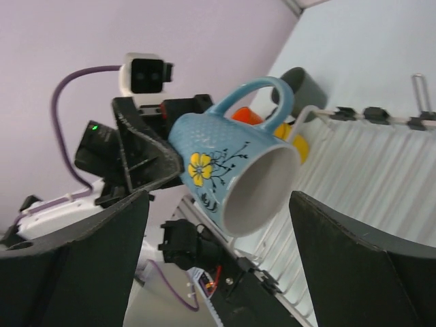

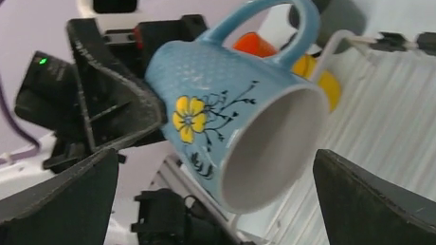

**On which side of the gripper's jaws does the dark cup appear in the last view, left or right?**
right

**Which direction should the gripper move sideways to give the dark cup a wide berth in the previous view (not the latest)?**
left

